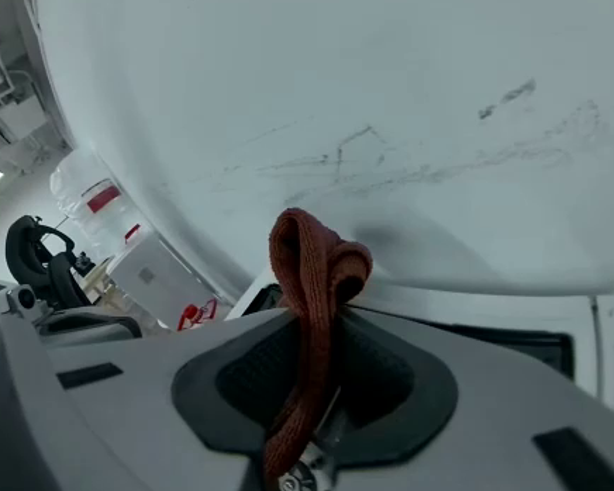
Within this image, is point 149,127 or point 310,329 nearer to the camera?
point 310,329

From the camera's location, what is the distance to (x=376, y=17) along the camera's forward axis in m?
0.051

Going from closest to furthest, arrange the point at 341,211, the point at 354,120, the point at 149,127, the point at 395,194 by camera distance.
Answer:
the point at 354,120 < the point at 395,194 < the point at 341,211 < the point at 149,127

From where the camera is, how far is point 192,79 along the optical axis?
12.4 centimetres

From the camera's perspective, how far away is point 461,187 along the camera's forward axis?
0.291ft

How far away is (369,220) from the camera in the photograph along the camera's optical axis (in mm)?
141

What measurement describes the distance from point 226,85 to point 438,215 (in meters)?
0.161

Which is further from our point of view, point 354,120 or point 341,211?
point 341,211

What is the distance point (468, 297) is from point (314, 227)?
0.313ft

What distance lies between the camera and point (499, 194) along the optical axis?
0.079 m

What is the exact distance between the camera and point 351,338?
0.090 meters

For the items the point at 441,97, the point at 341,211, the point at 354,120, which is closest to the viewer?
the point at 441,97

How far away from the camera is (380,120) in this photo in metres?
0.086

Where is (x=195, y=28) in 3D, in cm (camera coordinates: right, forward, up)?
(-7.9, 8.8, 13.9)

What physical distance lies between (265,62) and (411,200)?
0.378ft

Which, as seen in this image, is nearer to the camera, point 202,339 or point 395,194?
point 202,339

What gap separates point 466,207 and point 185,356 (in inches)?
5.38

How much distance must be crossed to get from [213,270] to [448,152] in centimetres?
70.8

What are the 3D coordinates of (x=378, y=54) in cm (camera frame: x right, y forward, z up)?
(2.9, 6.3, 7.8)

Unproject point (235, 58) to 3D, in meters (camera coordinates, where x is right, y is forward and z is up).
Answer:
(-0.045, 0.095, 0.111)

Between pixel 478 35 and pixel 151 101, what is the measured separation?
0.292 meters

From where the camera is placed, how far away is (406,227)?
12.8 cm

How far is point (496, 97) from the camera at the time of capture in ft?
0.169
